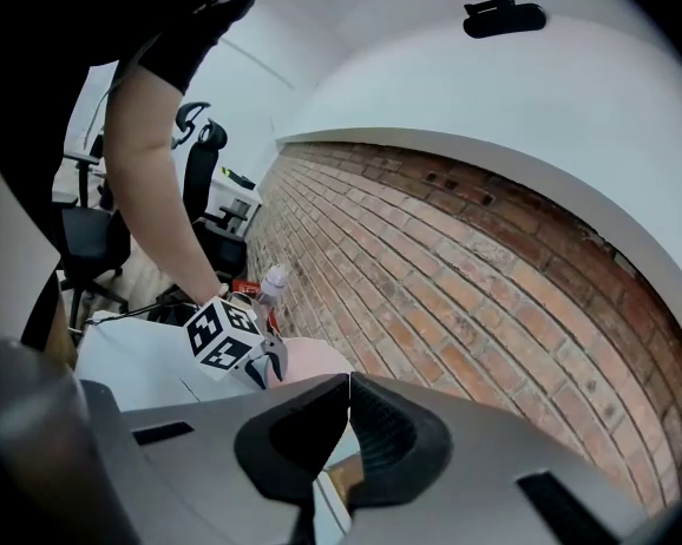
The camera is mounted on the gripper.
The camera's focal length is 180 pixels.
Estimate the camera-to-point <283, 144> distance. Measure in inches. Around 91.8 inches.
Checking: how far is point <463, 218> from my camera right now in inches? 17.3 inches.
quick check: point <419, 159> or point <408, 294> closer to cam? Point <408, 294> is nearer the lens.
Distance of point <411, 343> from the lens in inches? Estimated at 17.2 inches.
